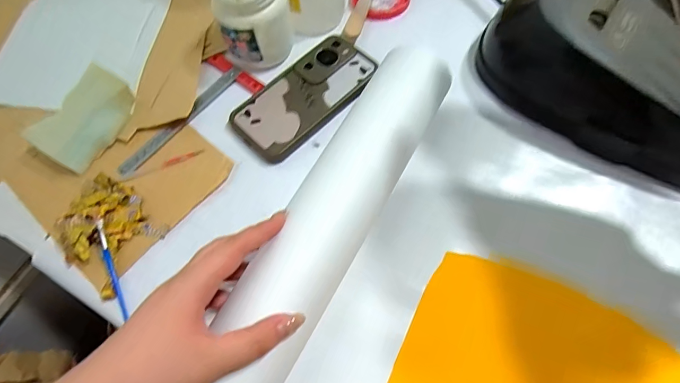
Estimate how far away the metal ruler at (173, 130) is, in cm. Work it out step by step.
Edges: (119, 175), (240, 69)
True size across the line of sight ≈ 17.4 cm
Size in the image = √((240 − 119)² + (175 − 69)²) = 161 px
Focal length ≈ 410 px
Distance = focal length × true size / size in the image = 410 × 17.4 / 161 = 44.3 cm
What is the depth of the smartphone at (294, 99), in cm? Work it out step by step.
Edges: (247, 145), (360, 50)
True size across the line of sight ≈ 15.9 cm
Size in the image = √((360 − 247)² + (145 − 50)²) = 148 px
Distance = focal length × true size / size in the image = 410 × 15.9 / 148 = 44.0 cm
